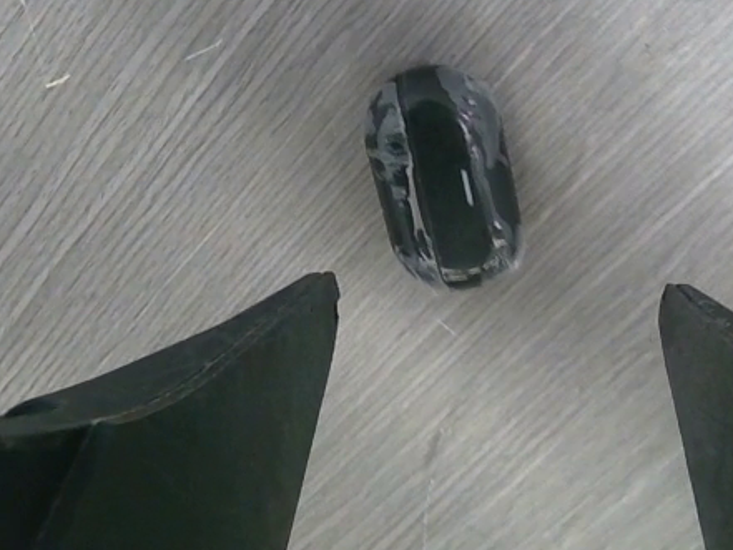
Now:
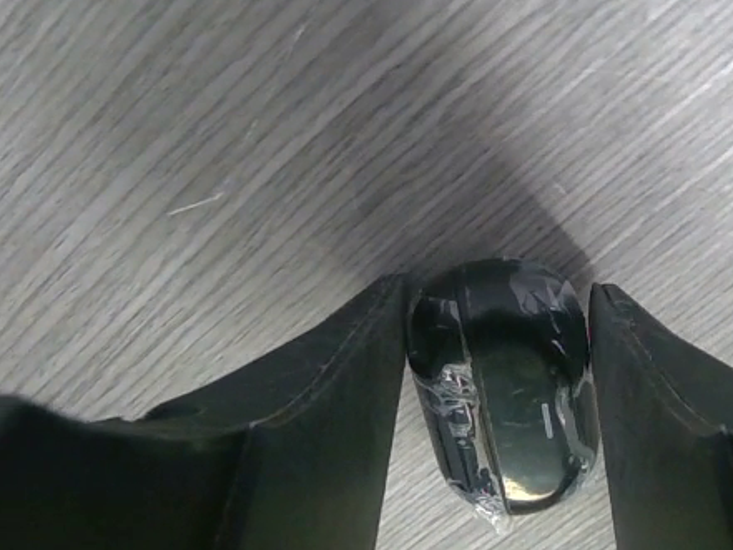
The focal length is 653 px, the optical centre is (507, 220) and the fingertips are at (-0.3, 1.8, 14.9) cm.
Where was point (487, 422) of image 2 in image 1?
[419, 186]
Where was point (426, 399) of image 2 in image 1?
[375, 169]
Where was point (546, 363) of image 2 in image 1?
[464, 133]
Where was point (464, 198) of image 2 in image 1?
[393, 34]
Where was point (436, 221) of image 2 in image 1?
[374, 54]
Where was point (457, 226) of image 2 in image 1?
[391, 57]
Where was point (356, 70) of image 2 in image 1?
out of view
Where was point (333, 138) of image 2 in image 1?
out of view
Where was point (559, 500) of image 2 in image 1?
[487, 277]
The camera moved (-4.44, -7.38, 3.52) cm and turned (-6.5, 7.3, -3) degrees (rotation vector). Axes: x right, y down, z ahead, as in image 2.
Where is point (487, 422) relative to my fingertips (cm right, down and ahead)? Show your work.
In image 1: (419, 186)
Lens distortion: small
With the camera's turn undone = (419, 186) rotated by (6.5, -7.3, 3) degrees = (335, 102)
Shift in y = 102 − 422 = -320 px
Pixels from centre = 102 − 220 = -118 px
Depth = (focal length × move down − pixels from centre × move ahead) ÷ shift = (653 × (-7.38) − (-118) × 3.52) ÷ (-320) = (-4819.14 − (-415.36)) ÷ (-320) = -4403.78 ÷ (-320) = 13.8 cm
Right of the camera = (x − centre x) × depth ÷ focal length = (487 − 507) × 13.8 ÷ 653 = -0.4 cm
Down from the camera = (y − centre y) × depth ÷ focal length = (422 − 220) × 13.8 ÷ 653 = 4.3 cm
From the fingertips = (right, down, depth) − fingertips = (-0.4, 4.3, 13.8) − (-0.3, 1.8, 14.9) = (-0.1, 2.5, -1.1) cm
Between the fingers? maybe
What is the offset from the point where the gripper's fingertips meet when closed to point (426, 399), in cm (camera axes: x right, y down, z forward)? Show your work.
In image 1: (375, 169)
Lens distortion: small
With the camera's turn undone = (375, 169) rotated by (6.5, -7.3, 3) degrees = (288, 81)
Shift in y = 81 − 399 = -318 px
Pixels from centre = 81 − 220 = -139 px
Depth = (focal length × move down − pixels from centre × move ahead) ÷ shift = (653 × (-7.38) − (-139) × 3.52) ÷ (-318) = (-4819.14 − (-489.28)) ÷ (-318) = -4329.86 ÷ (-318) = 13.6 cm
Right of the camera = (x − centre x) × depth ÷ focal length = (426 − 507) × 13.6 ÷ 653 = -1.7 cm
Down from the camera = (y − centre y) × depth ÷ focal length = (399 − 220) × 13.6 ÷ 653 = 3.7 cm
From the fingertips = (right, down, depth) − fingertips = (-1.7, 3.7, 13.6) − (-0.3, 1.8, 14.9) = (-1.4, 1.9, -1.3) cm
Between the fingers? yes
